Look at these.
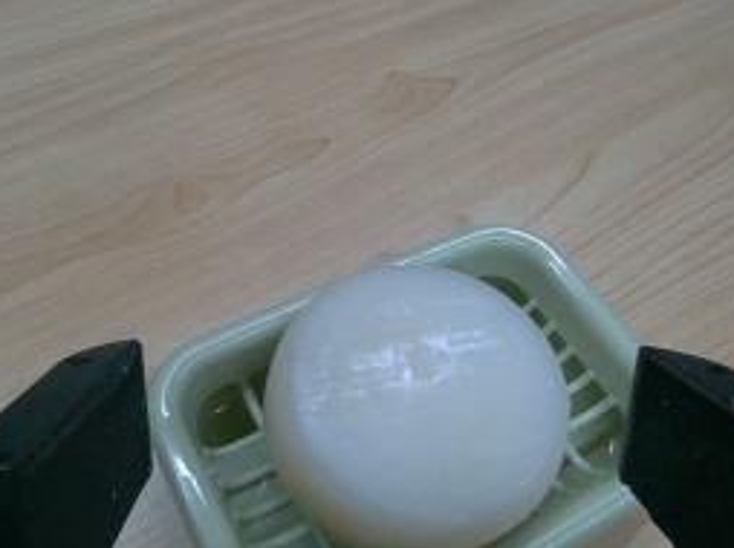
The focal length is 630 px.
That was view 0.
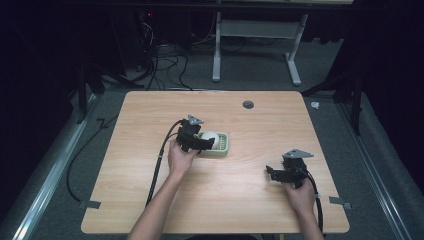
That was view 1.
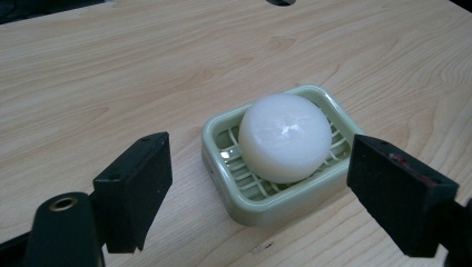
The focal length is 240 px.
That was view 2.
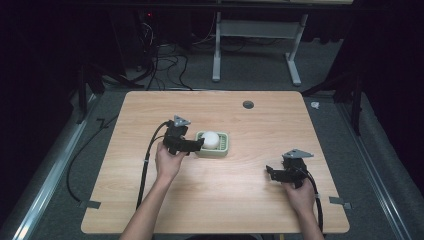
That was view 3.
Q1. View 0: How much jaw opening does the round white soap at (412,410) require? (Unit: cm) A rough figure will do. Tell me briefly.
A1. The true width of the round white soap at (412,410) is 6cm.

